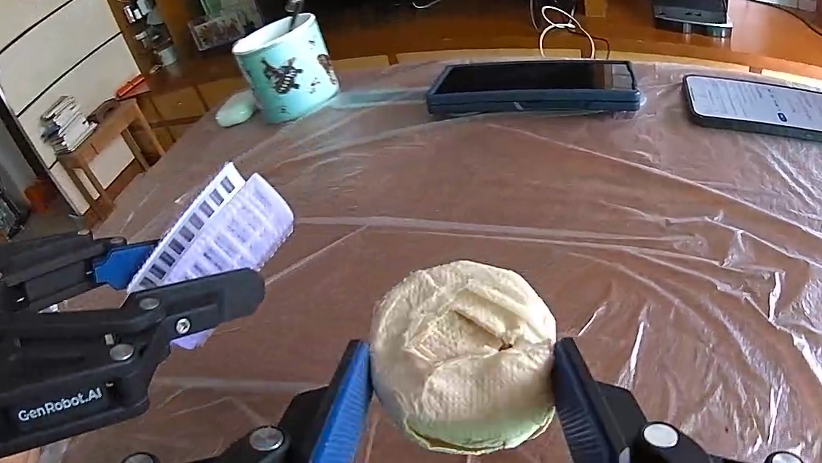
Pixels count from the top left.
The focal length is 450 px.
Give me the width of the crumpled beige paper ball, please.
Approx. 48 millimeters

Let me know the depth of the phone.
Approx. 265 millimeters

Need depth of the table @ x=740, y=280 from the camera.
Approx. 187 millimeters

